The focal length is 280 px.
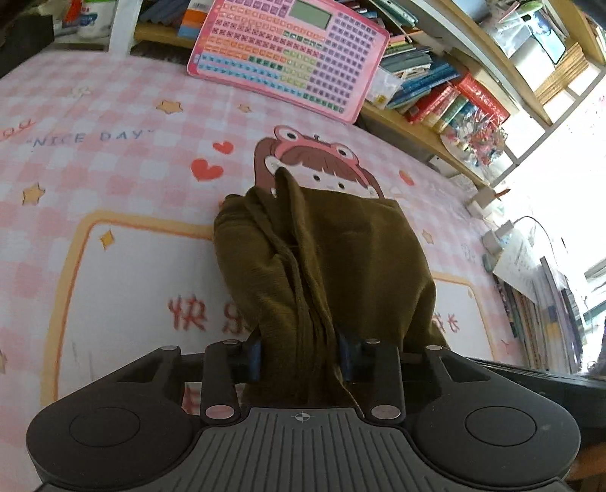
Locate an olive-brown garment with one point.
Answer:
(326, 257)

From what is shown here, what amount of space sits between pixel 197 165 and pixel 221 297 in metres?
0.143

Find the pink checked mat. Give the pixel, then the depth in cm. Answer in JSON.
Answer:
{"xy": [114, 170], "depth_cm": 20.9}

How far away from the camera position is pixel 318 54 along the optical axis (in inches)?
15.13

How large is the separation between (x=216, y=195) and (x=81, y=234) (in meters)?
0.129

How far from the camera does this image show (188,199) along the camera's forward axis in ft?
0.768

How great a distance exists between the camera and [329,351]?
12.2cm

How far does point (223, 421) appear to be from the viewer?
5.6cm

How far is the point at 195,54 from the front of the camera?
12.78 inches

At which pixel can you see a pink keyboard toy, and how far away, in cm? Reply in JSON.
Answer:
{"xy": [288, 57], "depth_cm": 37.4}

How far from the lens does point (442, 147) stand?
615mm

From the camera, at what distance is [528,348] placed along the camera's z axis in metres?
0.391

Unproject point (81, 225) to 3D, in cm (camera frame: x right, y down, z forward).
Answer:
(-17.5, -2.8, 17.1)

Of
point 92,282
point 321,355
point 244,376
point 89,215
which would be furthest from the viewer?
point 89,215

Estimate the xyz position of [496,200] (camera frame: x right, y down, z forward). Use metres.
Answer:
(0.451, -0.141, 0.543)

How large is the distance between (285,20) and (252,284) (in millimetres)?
445

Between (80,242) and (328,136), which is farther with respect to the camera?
(328,136)

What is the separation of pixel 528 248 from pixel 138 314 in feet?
2.309

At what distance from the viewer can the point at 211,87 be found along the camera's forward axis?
0.350m

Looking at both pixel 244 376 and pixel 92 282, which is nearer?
pixel 244 376
